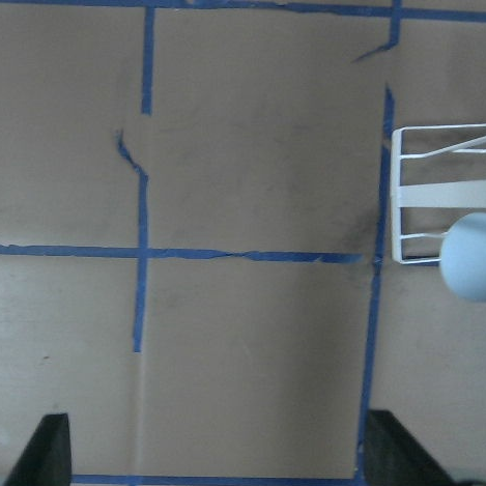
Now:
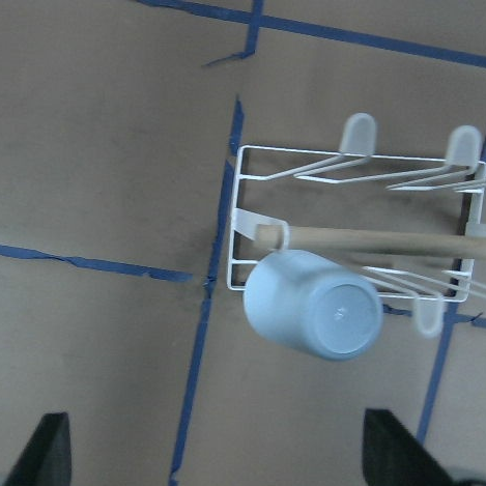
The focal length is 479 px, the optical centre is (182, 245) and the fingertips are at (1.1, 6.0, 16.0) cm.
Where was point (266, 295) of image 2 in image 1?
[478, 255]
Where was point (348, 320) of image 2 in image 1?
out of view
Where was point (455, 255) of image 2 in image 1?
out of view
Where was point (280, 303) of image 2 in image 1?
out of view
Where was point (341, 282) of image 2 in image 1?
out of view
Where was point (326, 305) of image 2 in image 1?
out of view
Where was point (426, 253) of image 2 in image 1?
out of view
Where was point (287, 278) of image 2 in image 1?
out of view
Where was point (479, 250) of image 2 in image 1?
out of view
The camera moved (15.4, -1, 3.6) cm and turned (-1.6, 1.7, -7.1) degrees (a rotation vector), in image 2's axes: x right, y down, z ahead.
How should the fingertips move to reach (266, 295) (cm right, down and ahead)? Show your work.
Same point in image 1: (478, 255)
Lens distortion: small
Without the rotation = (478, 255) rotated by (1.6, -1.7, 7.1) degrees = (456, 277)
Shift in x = 456 - 266 = 190 px
Pixels from centre = 456 - 182 = 274 px
Depth = (focal length * move right - pixels from centre * move ahead) / shift = (479 * 15.4 - 274 * 3.6) / 190 = (7376.6 - 986.4) / 190 = 6390.2 / 190 = 33.6 cm
Right of the camera = (x - centre x) * depth / focal length = (266 - 182) * 33.6 / 479 = 5.9 cm
Down from the camera = (y - centre y) * depth / focal length = (295 - 245) * 33.6 / 479 = 3.5 cm
Offset = (right, down, depth) - fingertips = (5.9, 3.5, 33.6) - (1.1, 6.0, 16.0) = (4.8, -2.5, 17.6) cm
Between the fingers? no
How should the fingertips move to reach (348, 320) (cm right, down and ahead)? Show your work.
Same point in image 1: out of view, so can't triangulate
Depth by eye ≈ 29.6 cm
Right of the camera = (x - centre x) * depth / focal length = (348 - 182) * 29.6 / 479 = 10.3 cm
Down from the camera = (y - centre y) * depth / focal length = (320 - 245) * 29.6 / 479 = 4.6 cm
Offset = (right, down, depth) - fingertips = (10.3, 4.6, 29.6) - (1.1, 6.0, 16.0) = (9.2, -1.4, 13.6) cm
Between the fingers? no
